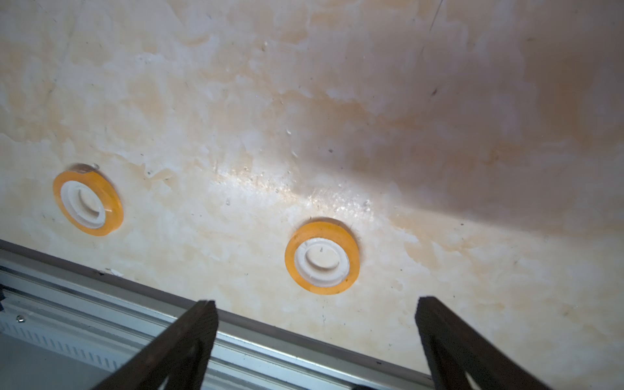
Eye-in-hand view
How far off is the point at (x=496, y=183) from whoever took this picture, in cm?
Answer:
12.6
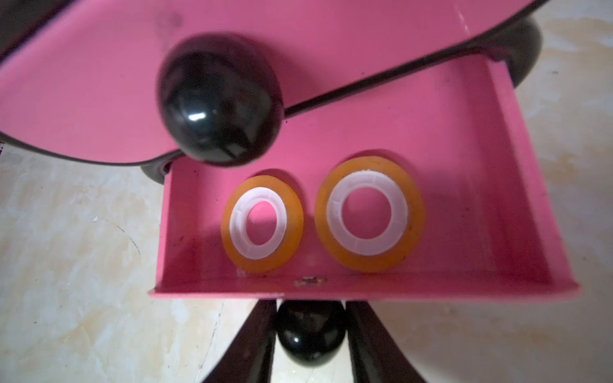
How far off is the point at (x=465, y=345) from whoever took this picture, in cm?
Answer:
10.1
